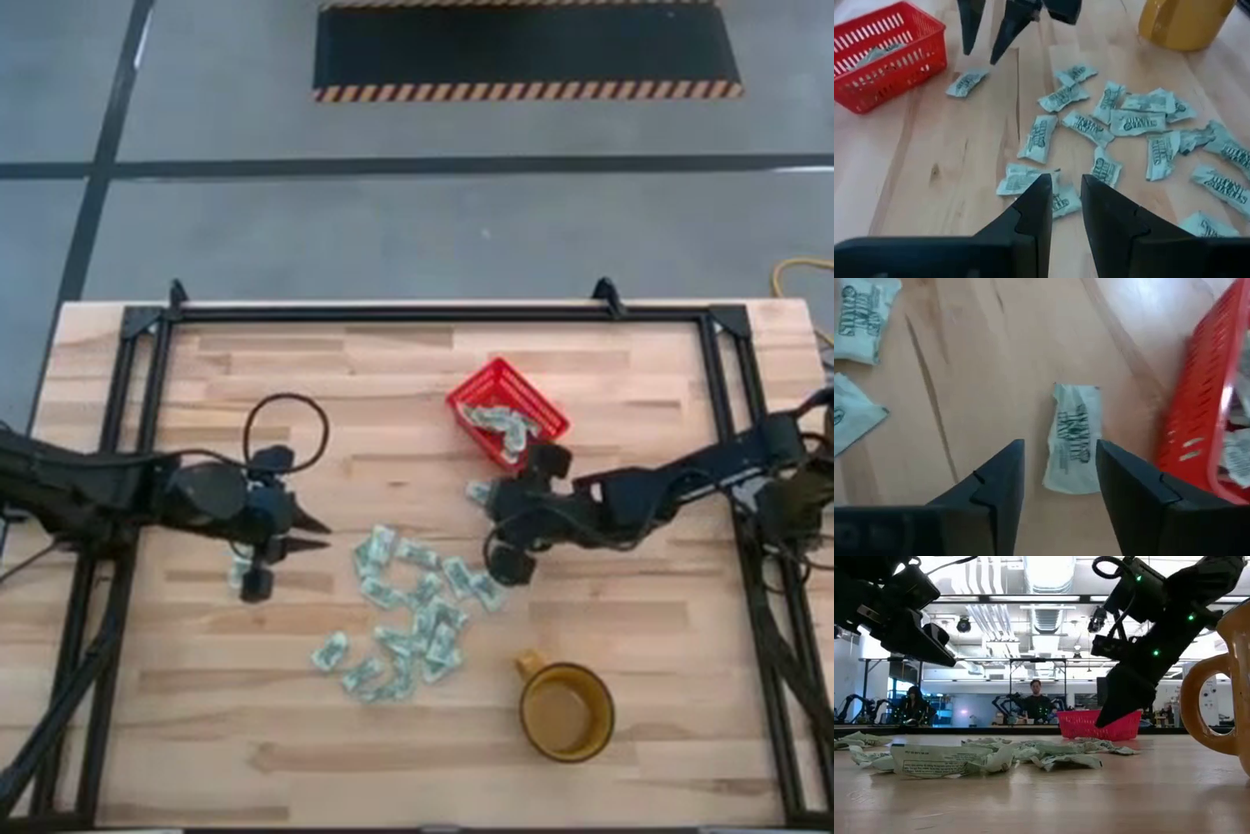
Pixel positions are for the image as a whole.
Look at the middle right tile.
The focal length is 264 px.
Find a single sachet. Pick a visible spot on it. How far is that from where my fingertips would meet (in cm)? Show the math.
Where the fingertips would meet: pixel (1067, 454), depth ≈ 10.9 cm
Single sachet: pixel (1073, 444), depth ≈ 13.9 cm
Forward = object depth − fingertip depth = 13.9 − 10.9 = 3.0 cm
Right of the fingertips ≈ 0.6 cm
Down from the fingertips ≈ 0.0 cm
Total distance = √(forward² + right² + down²) = √(3.0² + 0.6² + 0.0²) = 3.1 cm
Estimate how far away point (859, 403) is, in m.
0.12
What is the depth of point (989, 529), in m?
0.06
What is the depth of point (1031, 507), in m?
0.13
